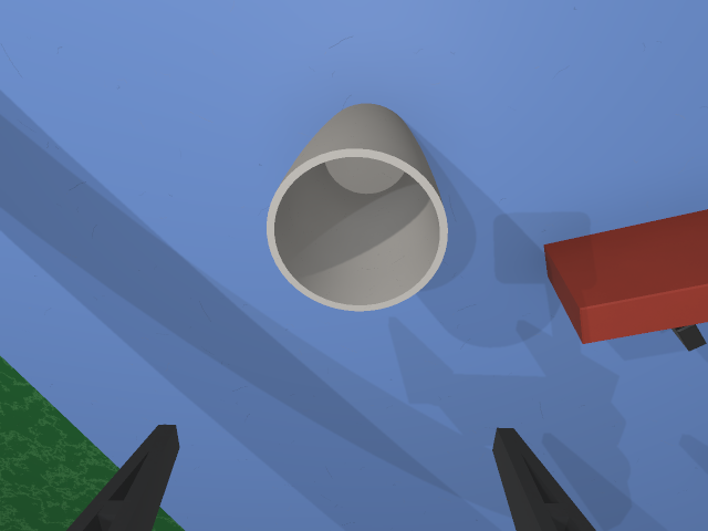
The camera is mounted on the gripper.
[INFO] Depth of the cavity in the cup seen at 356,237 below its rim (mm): 104
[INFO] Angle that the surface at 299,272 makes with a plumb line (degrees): 2
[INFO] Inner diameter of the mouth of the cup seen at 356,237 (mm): 64
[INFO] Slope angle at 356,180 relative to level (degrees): 0
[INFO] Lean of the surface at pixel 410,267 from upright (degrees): 2
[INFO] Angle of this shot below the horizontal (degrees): 60
